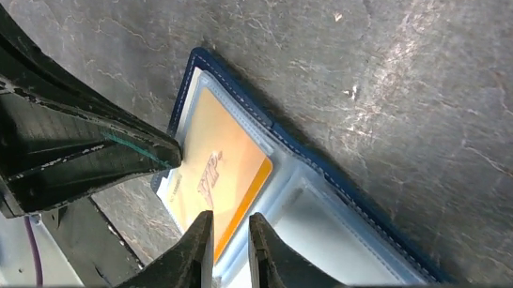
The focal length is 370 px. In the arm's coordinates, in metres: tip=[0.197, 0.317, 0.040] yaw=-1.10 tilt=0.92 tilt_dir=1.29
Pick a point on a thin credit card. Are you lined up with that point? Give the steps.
Thin credit card: pixel (223, 173)
Going straight down, the gripper lands at: (261, 205)
Error right in the picture ≈ -0.025 m
Error up in the picture ≈ 0.010 m
Picture right, in the arm's axes = (cos(yaw), sin(yaw)) = (cos(-1.10), sin(-1.10)) = (0.454, -0.891)
Picture up, in the arm's axes = (-sin(yaw), cos(yaw)) = (0.891, 0.454)
Move = error right × picture right + error up × picture up = -0.025 × (0.454, -0.891) + 0.010 × (0.891, 0.454) = (-0.002, 0.027) m
Target = tip + move = (0.197, 0.317) + (-0.002, 0.027) = (0.195, 0.344) m
Length of the move = √((-0.002)² + 0.027²) = 0.027 m
Lined up (within 0.02 m)? 0.027 ≥ 0.02, so no
